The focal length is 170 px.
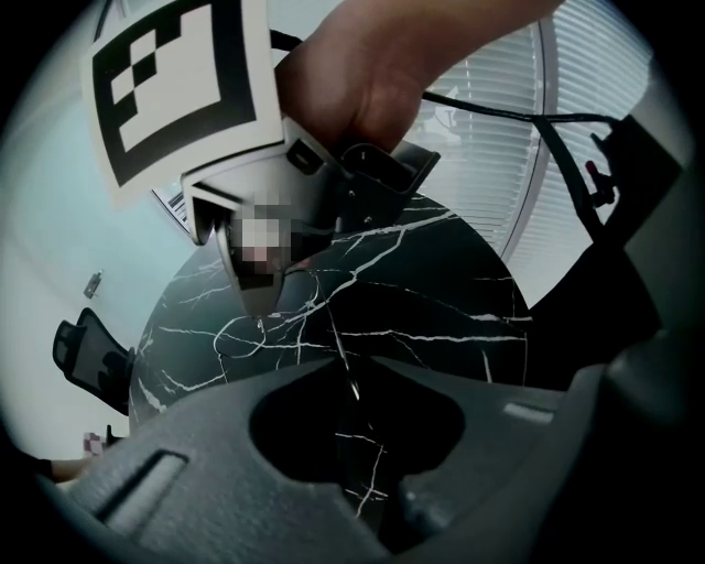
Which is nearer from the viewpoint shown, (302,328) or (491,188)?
(302,328)

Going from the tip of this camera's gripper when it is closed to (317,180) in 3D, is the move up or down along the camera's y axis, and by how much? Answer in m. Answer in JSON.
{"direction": "up", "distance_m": 0.095}

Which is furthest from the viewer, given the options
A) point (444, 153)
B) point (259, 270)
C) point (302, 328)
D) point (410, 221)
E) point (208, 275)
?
point (444, 153)

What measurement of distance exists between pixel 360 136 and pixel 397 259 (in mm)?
135

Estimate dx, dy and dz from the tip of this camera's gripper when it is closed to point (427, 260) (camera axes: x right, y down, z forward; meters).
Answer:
(0.081, -0.072, 0.069)

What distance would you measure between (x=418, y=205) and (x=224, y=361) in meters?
0.35

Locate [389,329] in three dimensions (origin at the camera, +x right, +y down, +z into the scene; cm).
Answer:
(3.6, 4.9, 14.5)

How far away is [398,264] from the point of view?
186 mm

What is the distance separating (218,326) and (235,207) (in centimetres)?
22.3

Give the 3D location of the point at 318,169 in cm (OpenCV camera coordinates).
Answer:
(-1.3, -4.5, 6.2)

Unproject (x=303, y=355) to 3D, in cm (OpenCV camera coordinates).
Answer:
(-4.5, 7.6, 15.0)

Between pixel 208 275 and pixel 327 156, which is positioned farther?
pixel 208 275

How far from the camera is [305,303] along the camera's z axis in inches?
7.37

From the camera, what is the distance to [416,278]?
0.17 metres

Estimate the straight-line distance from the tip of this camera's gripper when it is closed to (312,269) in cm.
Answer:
13.8

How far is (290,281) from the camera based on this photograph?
0.22m

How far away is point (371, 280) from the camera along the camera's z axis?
18.3 centimetres

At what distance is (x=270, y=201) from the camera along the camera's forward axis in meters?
0.07

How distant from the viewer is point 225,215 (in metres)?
0.07

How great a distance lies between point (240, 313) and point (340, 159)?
22.0 centimetres

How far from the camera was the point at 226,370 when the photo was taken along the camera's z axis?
15.6 cm

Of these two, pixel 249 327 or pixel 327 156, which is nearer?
pixel 327 156

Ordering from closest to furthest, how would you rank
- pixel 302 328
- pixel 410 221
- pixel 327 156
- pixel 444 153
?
pixel 327 156, pixel 302 328, pixel 410 221, pixel 444 153

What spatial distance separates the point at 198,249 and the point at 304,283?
0.49 meters

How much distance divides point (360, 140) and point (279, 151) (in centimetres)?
6.5

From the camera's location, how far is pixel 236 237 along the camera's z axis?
0.08 m

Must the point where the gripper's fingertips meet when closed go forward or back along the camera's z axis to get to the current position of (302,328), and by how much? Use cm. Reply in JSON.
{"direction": "forward", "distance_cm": 5.8}
